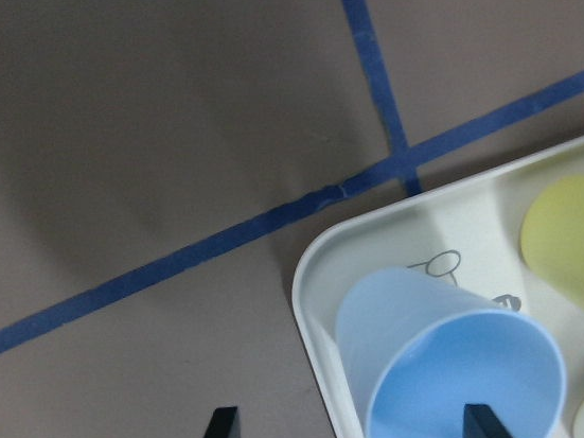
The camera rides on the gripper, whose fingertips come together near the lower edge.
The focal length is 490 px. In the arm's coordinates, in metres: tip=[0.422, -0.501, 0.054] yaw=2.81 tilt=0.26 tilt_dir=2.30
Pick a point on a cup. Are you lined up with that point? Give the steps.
Cup: at (428, 348)
Going straight down, the gripper lands at: (306, 342)
Offset right in the image ≈ 0.053 m
Offset up in the image ≈ -0.004 m
Image right, in the arm's axes = (cos(yaw), sin(yaw)) = (cos(2.81), sin(2.81)) = (-0.946, 0.326)
Image up, in the arm's axes = (-sin(yaw), cos(yaw)) = (-0.326, -0.946)
Move = offset right × image right + offset up × image up = 0.053 × (-0.946, 0.326) + (-0.004) × (-0.326, -0.946) = (-0.049, 0.021) m
Target = tip + move = (0.422, -0.501) + (-0.049, 0.021) = (0.373, -0.480) m
Distance to move = √((-0.049)² + 0.021²) = 0.053 m
Lined up (within 0.02 m)? 0.053 ≥ 0.02, so no
